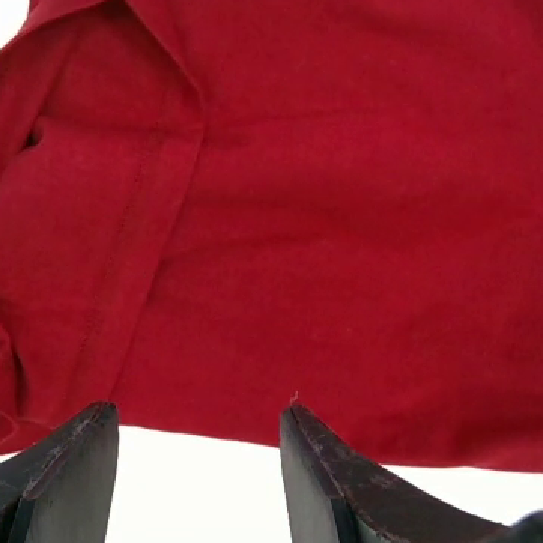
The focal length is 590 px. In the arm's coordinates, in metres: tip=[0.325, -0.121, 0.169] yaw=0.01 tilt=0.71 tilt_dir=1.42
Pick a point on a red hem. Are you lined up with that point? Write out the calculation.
Red hem: pixel (232, 414)
Going straight down, the gripper lands at: (171, 328)
Gap right in the image ≈ 0.030 m
Gap up in the image ≈ -0.044 m
Image right, in the arm's axes = (cos(yaw), sin(yaw)) = (cos(0.01), sin(0.01)) = (1.000, 0.010)
Image up, in the arm's axes = (-sin(yaw), cos(yaw)) = (-0.010, 1.000)
Move = gap right * image right + gap up * image up = 0.030 * (1.000, 0.010) + (-0.044) * (-0.010, 1.000) = (0.030, -0.044) m
Goal = tip + move = (0.325, -0.121) + (0.030, -0.044) = (0.355, -0.165) m
Distance to move = sqrt(0.030^2 + (-0.044)^2) = 0.053 m
Lined up (within 0.02 m)? 0.053 >= 0.02, so no
